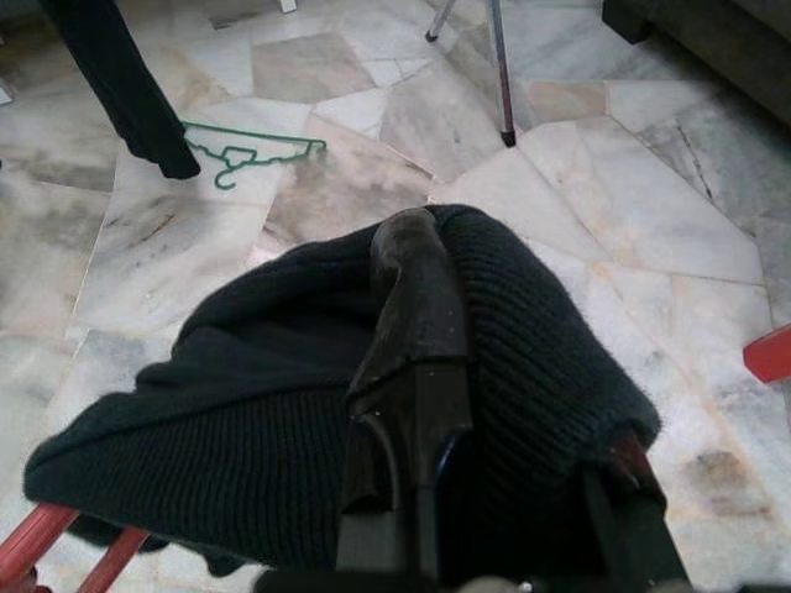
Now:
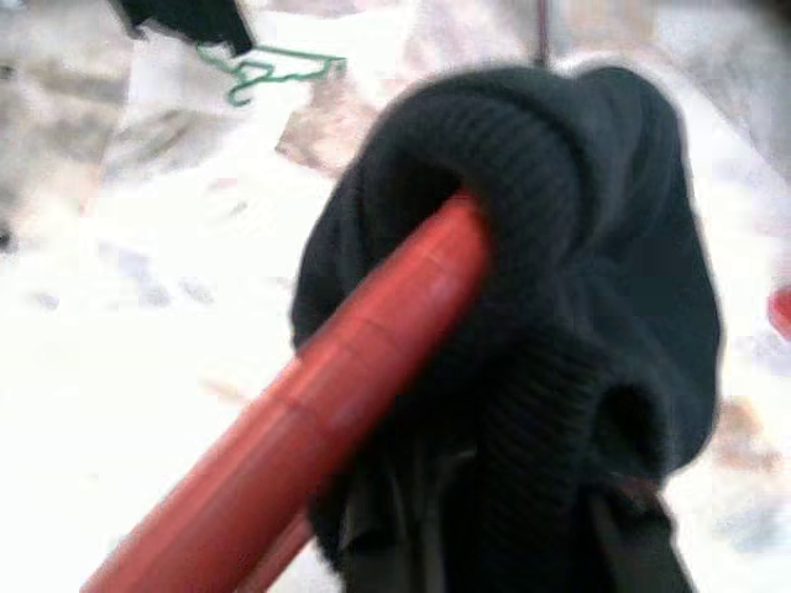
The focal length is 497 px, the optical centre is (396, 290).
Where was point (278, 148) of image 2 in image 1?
[265, 229]
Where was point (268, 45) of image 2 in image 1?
[251, 130]
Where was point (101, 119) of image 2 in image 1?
[90, 207]
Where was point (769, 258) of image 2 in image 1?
[734, 308]
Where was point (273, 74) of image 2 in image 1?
[257, 158]
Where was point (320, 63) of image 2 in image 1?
[302, 146]
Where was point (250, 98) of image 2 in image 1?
[236, 181]
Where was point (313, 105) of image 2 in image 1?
[296, 186]
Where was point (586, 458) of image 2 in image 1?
on the gripper
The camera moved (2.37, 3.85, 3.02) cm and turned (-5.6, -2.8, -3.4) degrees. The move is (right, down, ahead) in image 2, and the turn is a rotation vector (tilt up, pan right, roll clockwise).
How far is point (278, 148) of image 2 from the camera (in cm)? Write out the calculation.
Match in image 1: (265, 229)
Lens distortion: small
With the camera's turn undone = (265, 229) rotated by (5.6, 2.8, 3.4) degrees = (294, 173)
Shift in y = 173 - 148 = 25 px
Pixels from centre = 173 - 290 = -117 px
Depth = (focal length * move down - pixels from centre * move ahead) / shift = (497 * 3.85 - (-117) * 3.02) / 25 = (1913.45 - (-353.34)) / 25 = 2266.79 / 25 = 90.7 cm
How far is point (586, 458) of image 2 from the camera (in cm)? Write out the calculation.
Match in image 1: it moves with the camera, so can't triangulate
Depth by eye ~ 6.0 cm
